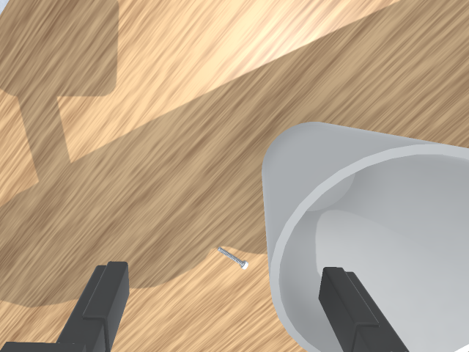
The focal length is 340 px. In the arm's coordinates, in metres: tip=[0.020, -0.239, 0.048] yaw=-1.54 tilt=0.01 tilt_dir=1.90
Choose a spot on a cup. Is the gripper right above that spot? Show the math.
Cup: at (390, 234)
Spot straight below the gripper: (219, 196)
Gap right in the picture ~ 0.084 m
Gap up in the picture ~ 0.003 m
Picture right, in the arm's axes = (cos(yaw), sin(yaw)) = (cos(-1.54), sin(-1.54)) = (0.031, -1.000)
Picture up, in the arm's axes = (-sin(yaw), cos(yaw)) = (1.000, 0.031)
Move = gap right * picture right + gap up * picture up = 0.084 * (0.031, -1.000) + 0.003 * (1.000, 0.031) = (0.006, -0.084) m
Target = tip + move = (0.020, -0.239) + (0.006, -0.084) = (0.026, -0.323) m
Distance to move = sqrt(0.006**2 + (-0.084)**2) = 0.084 m
Lined up (within 0.02 m)? 0.084 >= 0.02, so no
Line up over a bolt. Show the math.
Bolt: at (231, 257)
Spot straight below the gripper: (219, 196)
Gap right in the picture ~ 0.010 m
Gap up in the picture ~ -0.042 m
Picture right, in the arm's axes = (cos(yaw), sin(yaw)) = (cos(-1.54), sin(-1.54)) = (0.031, -1.000)
Picture up, in the arm's axes = (-sin(yaw), cos(yaw)) = (1.000, 0.031)
Move = gap right * picture right + gap up * picture up = 0.010 * (0.031, -1.000) + (-0.042) * (1.000, 0.031) = (-0.042, -0.011) m
Target = tip + move = (0.020, -0.239) + (-0.042, -0.011) = (-0.022, -0.250) m
Distance to move = sqrt((-0.042)**2 + (-0.011)**2) = 0.043 m
Lined up before moving (within 0.02 m)? 0.043 >= 0.02, so no
